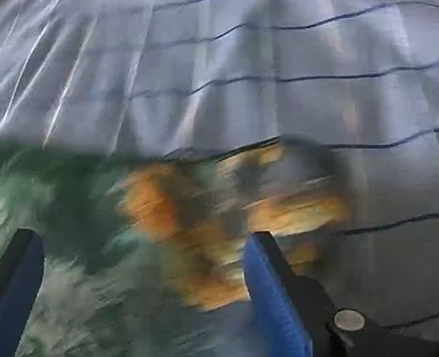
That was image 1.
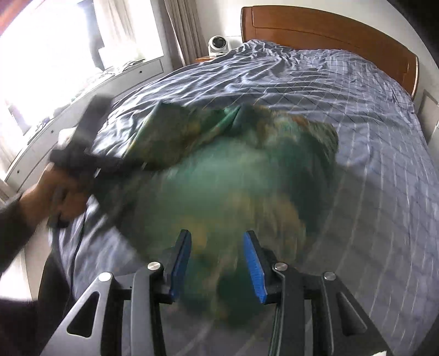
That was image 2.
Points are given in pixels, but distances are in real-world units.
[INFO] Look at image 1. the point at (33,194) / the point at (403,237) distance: 191 millimetres
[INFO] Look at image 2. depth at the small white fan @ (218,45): 1492 millimetres
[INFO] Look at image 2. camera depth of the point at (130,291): 63 millimetres
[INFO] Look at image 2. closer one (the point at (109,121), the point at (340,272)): the point at (340,272)
